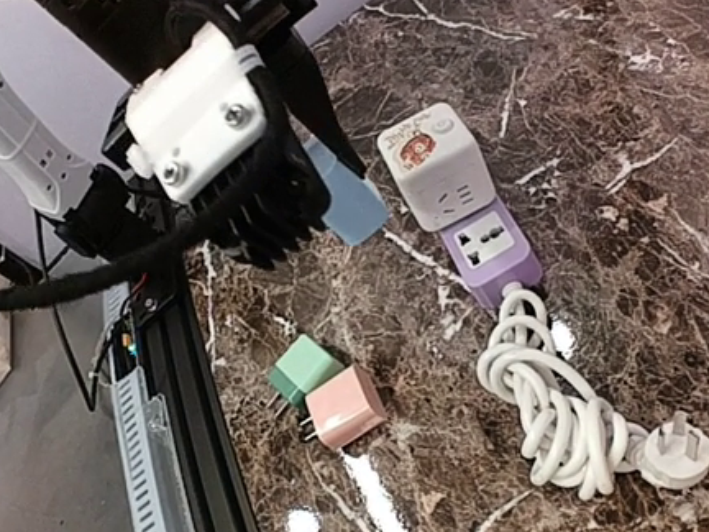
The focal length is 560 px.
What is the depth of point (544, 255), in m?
0.368
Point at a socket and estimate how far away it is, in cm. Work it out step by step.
Pixel: (491, 253)
Endpoints: (460, 275), (524, 237)
Size in pixels = √((524 − 460)² + (275 − 237)²) = 74 px
True size ≈ 4.8 cm
Distance from the camera = focal length × true size / size in pixels = 560 × 4.8 / 74 = 36.3 cm
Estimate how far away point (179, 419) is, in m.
0.482
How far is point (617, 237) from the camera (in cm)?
34.3
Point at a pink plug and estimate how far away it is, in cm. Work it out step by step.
Pixel: (345, 409)
Endpoints: (314, 426), (374, 389)
Size in pixels = √((374 − 314)² + (426 − 389)²) = 70 px
True size ≈ 4.7 cm
Distance from the camera = focal length × true size / size in pixels = 560 × 4.7 / 70 = 37.6 cm
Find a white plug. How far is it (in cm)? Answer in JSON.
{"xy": [678, 454], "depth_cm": 22.8}
